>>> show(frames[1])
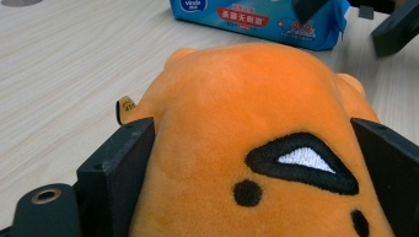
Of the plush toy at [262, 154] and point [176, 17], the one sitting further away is point [176, 17].
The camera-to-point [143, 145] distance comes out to three inches.
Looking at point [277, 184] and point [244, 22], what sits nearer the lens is point [277, 184].
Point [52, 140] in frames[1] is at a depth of eight inches.
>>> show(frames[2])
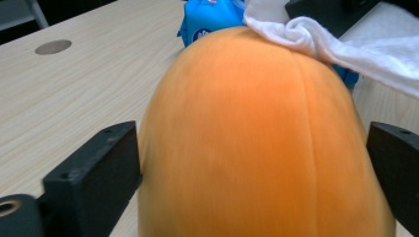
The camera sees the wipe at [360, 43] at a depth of four inches.
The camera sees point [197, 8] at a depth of twelve inches.
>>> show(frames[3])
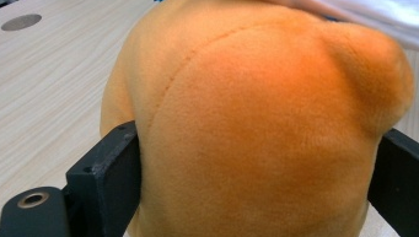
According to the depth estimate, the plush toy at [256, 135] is two inches from the camera.
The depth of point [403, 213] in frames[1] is three inches.
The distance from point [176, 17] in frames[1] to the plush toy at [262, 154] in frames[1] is twelve inches.
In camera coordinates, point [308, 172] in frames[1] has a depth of three inches.
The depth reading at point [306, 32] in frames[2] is four inches.
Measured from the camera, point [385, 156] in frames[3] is three inches away.
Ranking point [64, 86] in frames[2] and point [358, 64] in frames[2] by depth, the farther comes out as point [64, 86] in frames[2].
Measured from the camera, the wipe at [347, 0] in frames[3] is three inches away.
